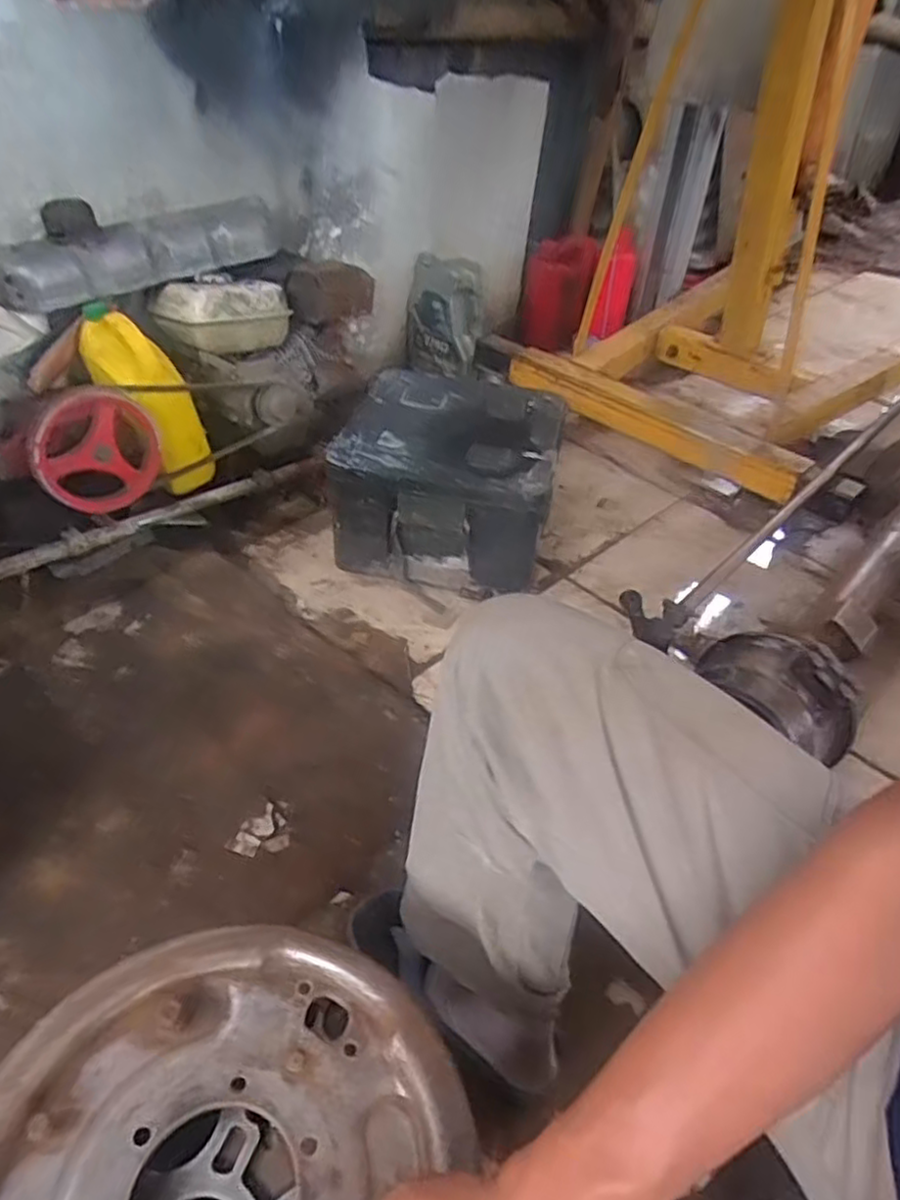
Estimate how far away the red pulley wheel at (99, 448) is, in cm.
108.5
